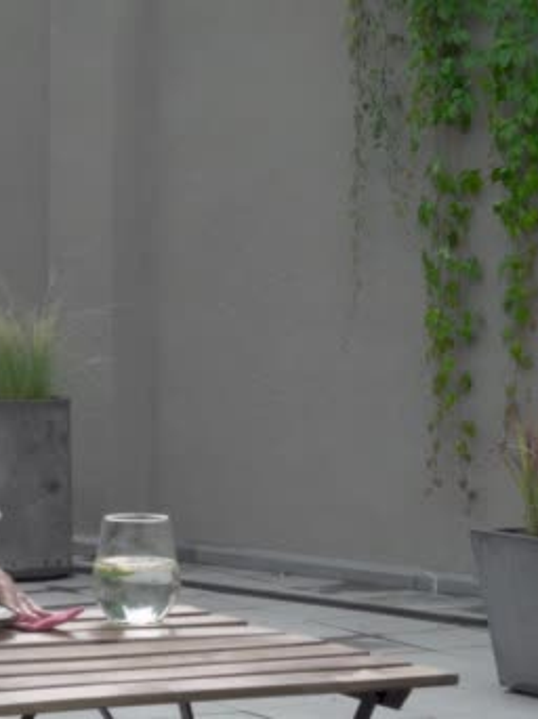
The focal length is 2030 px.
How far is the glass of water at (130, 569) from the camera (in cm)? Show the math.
Endpoints: (135, 512), (135, 625)
Physical size ≈ 12.3 cm
Size in the image = 625 - 512 = 113 px
Depth = focal length · physical size / size in the image = 2030 · 12.3 / 113 = 221.0 cm
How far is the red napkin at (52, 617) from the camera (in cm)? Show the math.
Endpoints: (13, 622), (79, 615)
Physical size ≈ 7.2 cm
Size in the image = √((79 - 13)² + (622 - 615)²) = 66 px
Depth = focal length · physical size / size in the image = 2030 · 7.2 / 66 = 221.5 cm
